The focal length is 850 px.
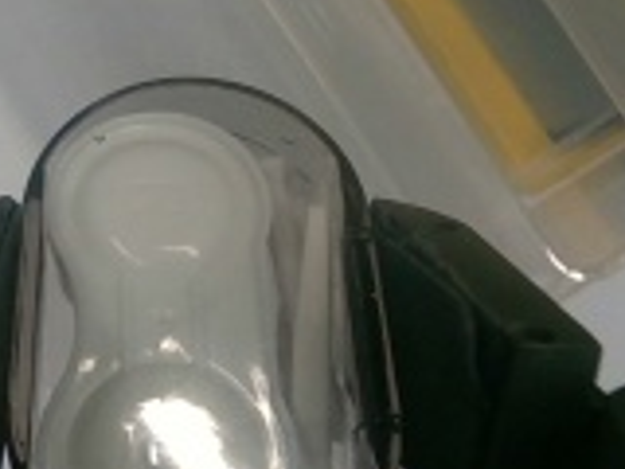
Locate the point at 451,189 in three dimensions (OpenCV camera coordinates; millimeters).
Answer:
(52, -17, 351)

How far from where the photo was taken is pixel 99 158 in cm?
8.2

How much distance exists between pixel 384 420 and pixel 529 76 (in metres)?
0.247

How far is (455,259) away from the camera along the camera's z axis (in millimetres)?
87

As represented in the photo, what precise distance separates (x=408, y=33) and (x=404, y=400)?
27.1 centimetres

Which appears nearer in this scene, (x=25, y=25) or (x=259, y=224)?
(x=259, y=224)

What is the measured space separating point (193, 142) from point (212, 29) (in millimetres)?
260

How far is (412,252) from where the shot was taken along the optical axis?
8.8cm

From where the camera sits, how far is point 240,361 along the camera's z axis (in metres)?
0.078

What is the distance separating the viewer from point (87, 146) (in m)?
0.083

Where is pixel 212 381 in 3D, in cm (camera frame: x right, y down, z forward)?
(-0.9, 1.3, 7.6)

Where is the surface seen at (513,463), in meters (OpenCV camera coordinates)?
(0.016, 0.019, 0.076)

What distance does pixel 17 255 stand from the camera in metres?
0.085

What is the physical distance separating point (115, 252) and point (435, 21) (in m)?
0.272

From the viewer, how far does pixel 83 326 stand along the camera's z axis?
2.96 inches

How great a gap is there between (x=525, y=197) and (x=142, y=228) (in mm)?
295

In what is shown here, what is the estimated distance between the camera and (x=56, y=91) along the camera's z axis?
0.316 meters

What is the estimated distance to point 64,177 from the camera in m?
0.081
